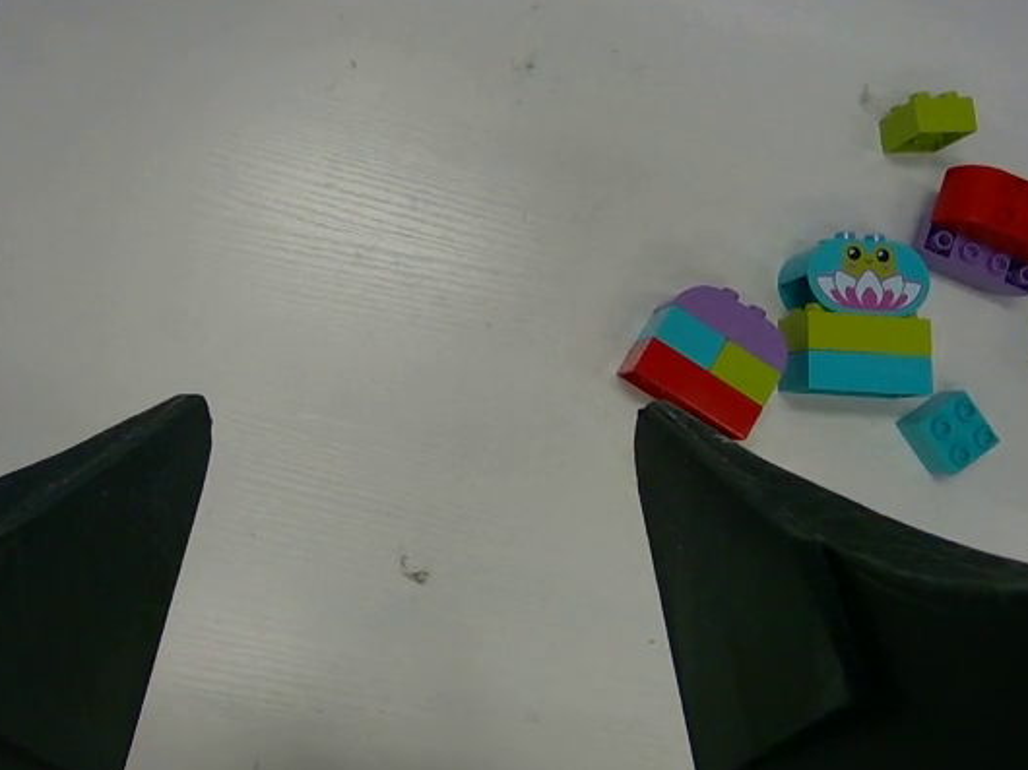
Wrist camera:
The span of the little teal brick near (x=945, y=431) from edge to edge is 3.5 cm.
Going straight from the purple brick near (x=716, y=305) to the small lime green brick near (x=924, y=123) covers 15.0 cm.
